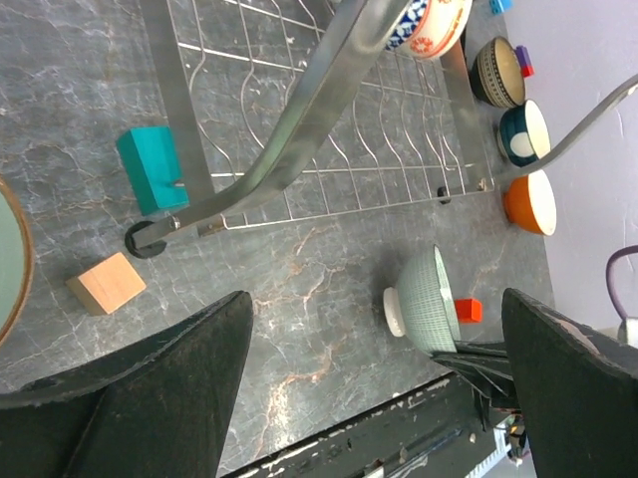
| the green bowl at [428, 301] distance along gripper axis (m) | 0.113 |
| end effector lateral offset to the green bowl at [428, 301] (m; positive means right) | 0.044 |
